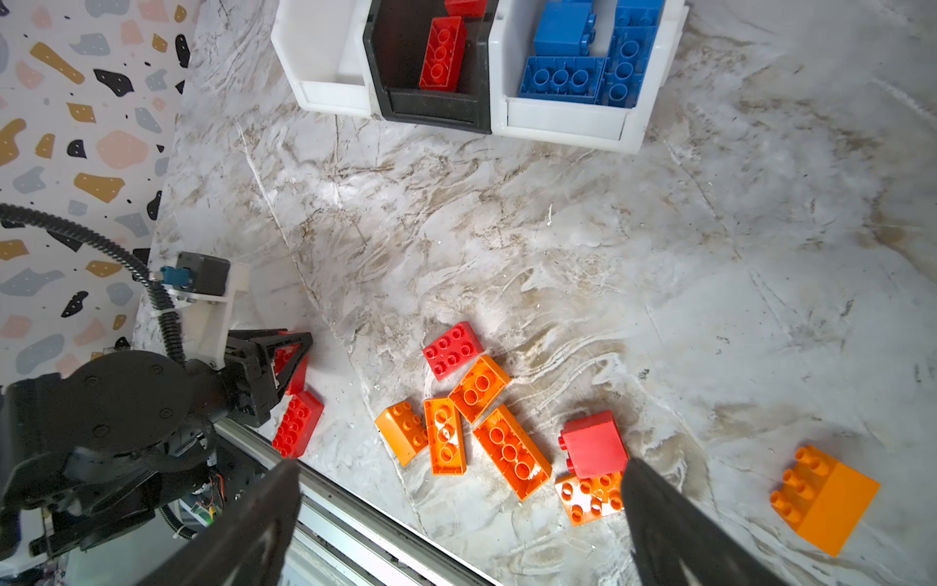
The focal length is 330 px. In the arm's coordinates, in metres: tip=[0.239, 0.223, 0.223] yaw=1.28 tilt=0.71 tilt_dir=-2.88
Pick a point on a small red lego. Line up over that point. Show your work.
Small red lego: pixel (447, 29)
Going straight down, the gripper lands at: (557, 380)
Gap right in the image ≈ -0.086 m
Gap up in the image ≈ 0.307 m
Image right, in the arm's axes = (cos(yaw), sin(yaw)) = (cos(1.28), sin(1.28)) = (0.287, 0.958)
Image up, in the arm's axes = (-sin(yaw), cos(yaw)) = (-0.958, 0.287)
Move = gap right × image right + gap up × image up = -0.086 × (0.287, 0.958) + 0.307 × (-0.958, 0.287) = (-0.319, 0.006) m
Goal = tip + move = (0.239, 0.223) + (-0.319, 0.006) = (-0.080, 0.229) m
Distance to move = √((-0.319)² + 0.006²) = 0.319 m
Already lined up (within 0.02 m)? 0.319 ≥ 0.02, so no
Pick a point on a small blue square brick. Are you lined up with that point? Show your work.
Small blue square brick: pixel (564, 35)
Going straight down, the gripper lands at: (557, 380)
Gap right in the image ≈ 0.020 m
Gap up in the image ≈ 0.260 m
Image right, in the arm's axes = (cos(yaw), sin(yaw)) = (cos(1.28), sin(1.28)) = (0.287, 0.958)
Image up, in the arm's axes = (-sin(yaw), cos(yaw)) = (-0.958, 0.287)
Move = gap right × image right + gap up × image up = 0.020 × (0.287, 0.958) + 0.260 × (-0.958, 0.287) = (-0.243, 0.094) m
Goal = tip + move = (0.239, 0.223) + (-0.243, 0.094) = (-0.004, 0.317) m
Distance to move = √((-0.243)² + 0.094²) = 0.261 m
Lined up (within 0.02 m)? 0.261 ≥ 0.02, so no
